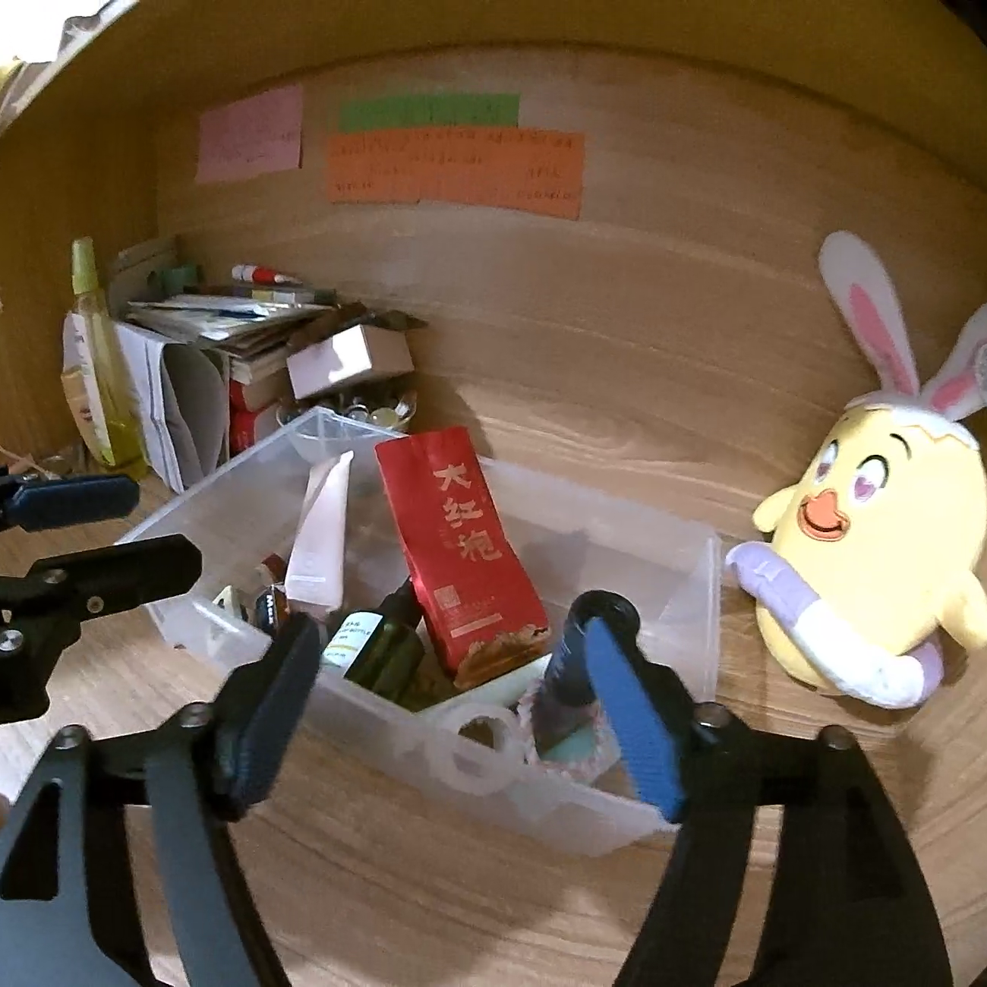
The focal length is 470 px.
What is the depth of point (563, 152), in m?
0.245
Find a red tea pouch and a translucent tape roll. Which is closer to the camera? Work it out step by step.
Red tea pouch: at (463, 553), depth ≈ 23.9 cm
Translucent tape roll: at (478, 748), depth ≈ 13.0 cm
Depths: 13.0 < 23.9
Closer to the camera: translucent tape roll
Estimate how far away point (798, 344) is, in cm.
24.2
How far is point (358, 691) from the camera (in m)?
0.144
